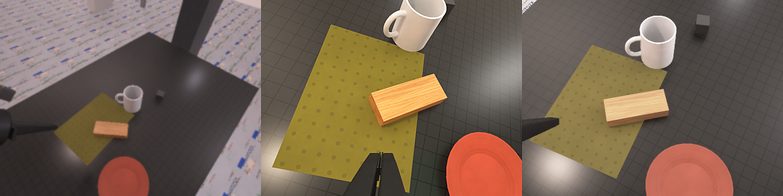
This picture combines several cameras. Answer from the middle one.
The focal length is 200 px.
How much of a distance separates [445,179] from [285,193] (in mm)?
239

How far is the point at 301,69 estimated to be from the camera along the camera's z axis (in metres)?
0.352

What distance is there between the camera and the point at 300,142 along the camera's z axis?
306 mm

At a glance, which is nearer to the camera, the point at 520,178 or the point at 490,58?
the point at 520,178

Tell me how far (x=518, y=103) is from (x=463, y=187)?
24.3 centimetres

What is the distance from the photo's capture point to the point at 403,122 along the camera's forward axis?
1.182 ft

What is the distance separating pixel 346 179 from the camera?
30.1 centimetres

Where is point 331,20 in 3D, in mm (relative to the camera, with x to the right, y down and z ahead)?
(-121, -155, 410)

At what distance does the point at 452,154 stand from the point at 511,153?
0.404ft

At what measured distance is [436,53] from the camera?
448 mm

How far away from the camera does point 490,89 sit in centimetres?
44.7

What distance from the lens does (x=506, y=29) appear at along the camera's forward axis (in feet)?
1.810

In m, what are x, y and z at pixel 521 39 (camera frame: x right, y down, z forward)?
(0.357, -0.160, 0.551)

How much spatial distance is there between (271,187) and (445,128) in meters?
0.287

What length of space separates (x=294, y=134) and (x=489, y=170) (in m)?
0.332

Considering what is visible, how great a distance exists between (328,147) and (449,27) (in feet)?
1.274

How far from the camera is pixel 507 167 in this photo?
370mm

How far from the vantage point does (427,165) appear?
341mm

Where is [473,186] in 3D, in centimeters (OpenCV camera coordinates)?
(13.9, 14.9, 34.3)
